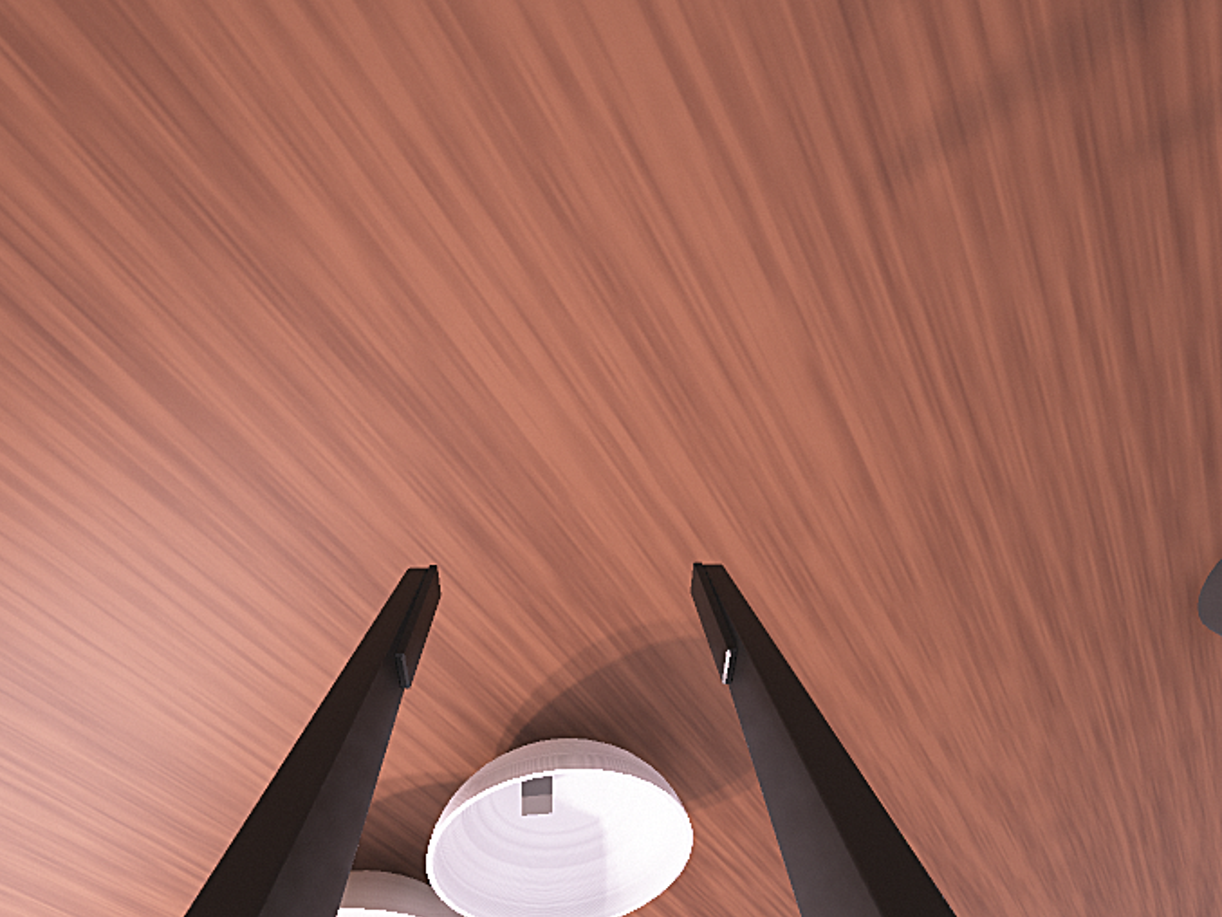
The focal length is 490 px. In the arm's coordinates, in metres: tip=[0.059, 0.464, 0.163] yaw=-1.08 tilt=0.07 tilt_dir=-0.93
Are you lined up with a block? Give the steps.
Block: pixel (536, 796)
Going straight down, the gripper lands at: (551, 448)
Offset right in the picture ≈ -0.013 m
Offset up in the picture ≈ -0.192 m
Picture right, in the arm's axes = (cos(yaw), sin(yaw)) = (cos(-1.08), sin(-1.08)) = (0.471, -0.882)
Picture up, in the arm's axes = (-sin(yaw), cos(yaw)) = (0.882, 0.471)
Move = offset right × picture right + offset up × picture up = -0.013 × (0.471, -0.882) + (-0.192) × (0.882, 0.471) = (-0.175, -0.079) m
Target = tip + move = (0.059, 0.464) + (-0.175, -0.079) = (-0.116, 0.385) m
Distance to move = √((-0.175)² + (-0.079)²) = 0.192 m
Lined up (within 0.02 m)? 0.192 ≥ 0.02, so no
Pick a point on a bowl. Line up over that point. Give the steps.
Bowl: pixel (565, 851)
Going straight down, the gripper lands at: (551, 448)
Offset right in the picture ≈ 0.003 m
Offset up in the picture ≈ -0.261 m
Picture right, in the arm's axes = (cos(yaw), sin(yaw)) = (cos(-1.08), sin(-1.08)) = (0.471, -0.882)
Picture up, in the arm's axes = (-sin(yaw), cos(yaw)) = (0.882, 0.471)
Move = offset right × picture right + offset up × picture up = 0.003 × (0.471, -0.882) + (-0.261) × (0.882, 0.471) = (-0.229, -0.126) m
Target = tip + move = (0.059, 0.464) + (-0.229, -0.126) = (-0.170, 0.338) m
Distance to move = √((-0.229)² + (-0.126)²) = 0.261 m
Already lined up (within 0.02 m)? 0.261 ≥ 0.02, so no
